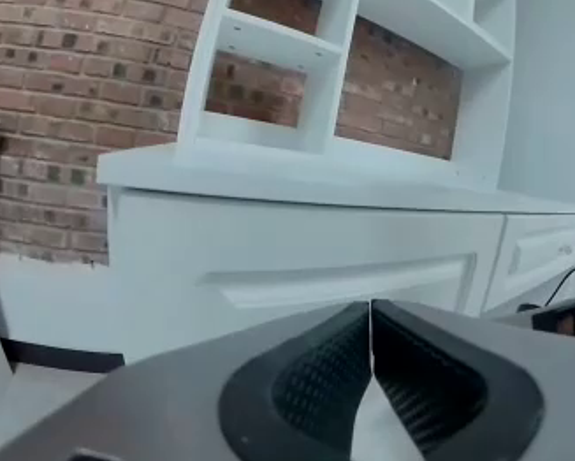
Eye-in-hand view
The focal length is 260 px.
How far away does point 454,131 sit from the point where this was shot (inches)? Approximately 38.5 inches.
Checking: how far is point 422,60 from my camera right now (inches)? Approximately 32.1 inches.
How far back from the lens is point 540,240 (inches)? Approximately 12.8 inches.
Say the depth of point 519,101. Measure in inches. Approximately 31.6 inches.
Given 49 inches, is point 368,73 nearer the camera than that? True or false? True.
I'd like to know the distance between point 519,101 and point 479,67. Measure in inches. Approximately 13.1 inches.
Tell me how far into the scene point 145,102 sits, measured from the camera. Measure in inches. Approximately 25.5 inches.
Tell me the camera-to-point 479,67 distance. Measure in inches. Approximately 28.2 inches.
